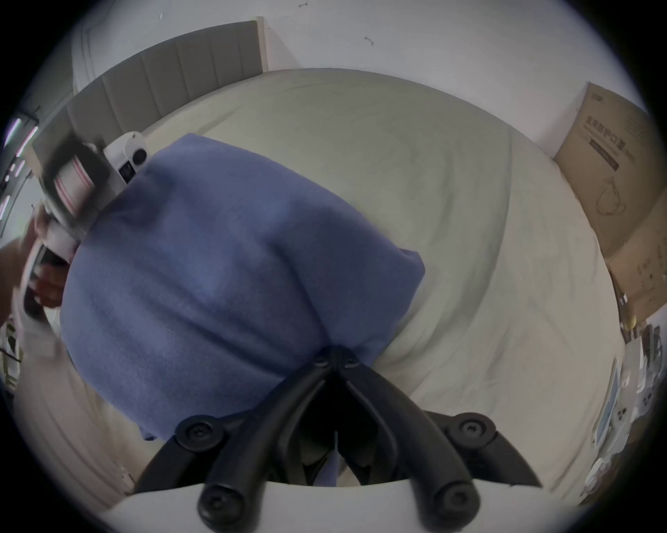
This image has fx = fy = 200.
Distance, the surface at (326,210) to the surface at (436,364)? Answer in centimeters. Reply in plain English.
In the real scene, the surface at (326,210) and the surface at (436,364) are separated by 10.8cm, point to point.
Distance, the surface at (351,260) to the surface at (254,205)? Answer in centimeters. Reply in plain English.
In the real scene, the surface at (351,260) and the surface at (254,205) are separated by 7.5cm, point to point.
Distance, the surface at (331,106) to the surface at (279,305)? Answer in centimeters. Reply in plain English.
In the real scene, the surface at (331,106) and the surface at (279,305) are separated by 31.8cm, point to point.
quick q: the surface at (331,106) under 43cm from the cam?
Yes.
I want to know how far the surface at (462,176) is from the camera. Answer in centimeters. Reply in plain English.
The surface at (462,176) is at a depth of 16.7cm.
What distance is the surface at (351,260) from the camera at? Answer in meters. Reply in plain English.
From the lens, the surface at (351,260) is about 0.111m away.
